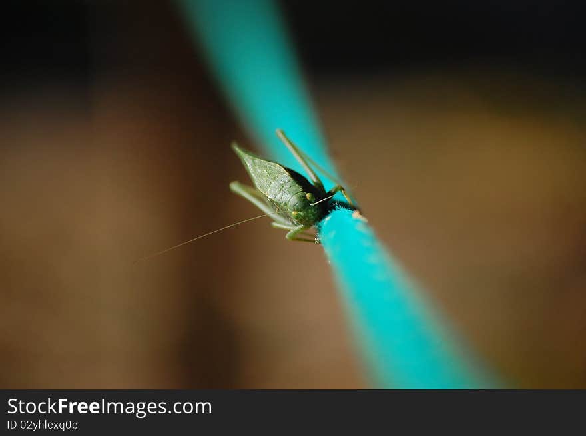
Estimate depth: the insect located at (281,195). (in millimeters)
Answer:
Somewhere near 111 millimeters.
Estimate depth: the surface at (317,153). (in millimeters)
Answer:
Somewhere near 102 millimeters.
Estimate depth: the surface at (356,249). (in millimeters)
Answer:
Somewhere near 65 millimeters.
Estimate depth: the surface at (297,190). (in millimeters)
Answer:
Somewhere near 107 millimeters.
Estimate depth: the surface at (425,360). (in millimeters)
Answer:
Somewhere near 54 millimeters.
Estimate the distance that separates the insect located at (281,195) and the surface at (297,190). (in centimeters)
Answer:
Around 0.5 centimeters, point to point.
